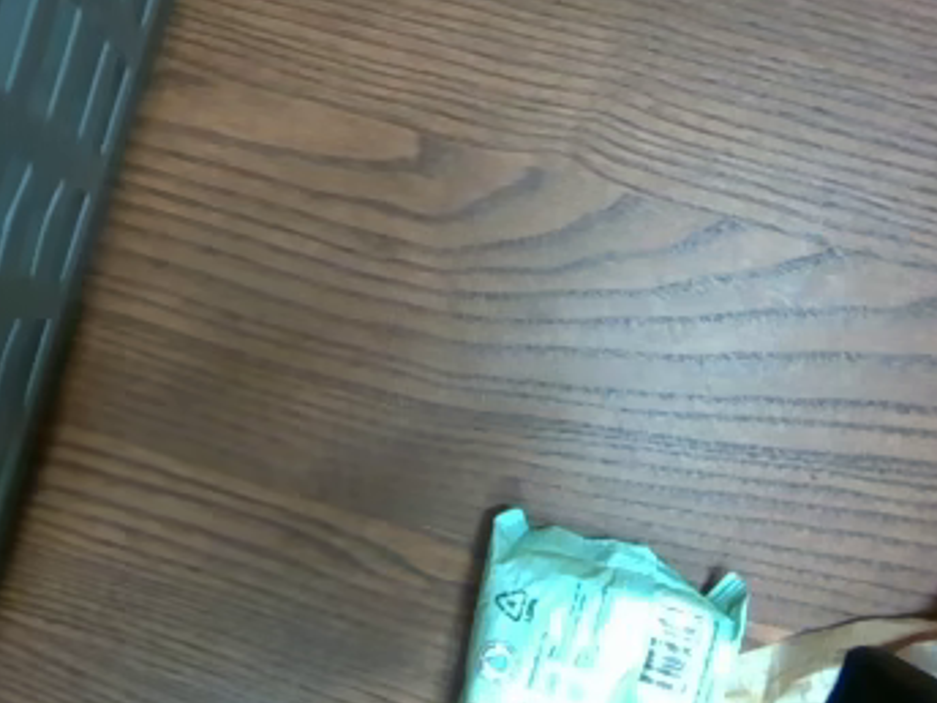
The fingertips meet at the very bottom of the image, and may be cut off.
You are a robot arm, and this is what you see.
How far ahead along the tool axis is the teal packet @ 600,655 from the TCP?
~4.9 inches.
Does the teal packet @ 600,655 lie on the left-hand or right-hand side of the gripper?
Right.
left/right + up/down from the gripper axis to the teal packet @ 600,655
Right by 2.4 inches / down by 4.5 inches.
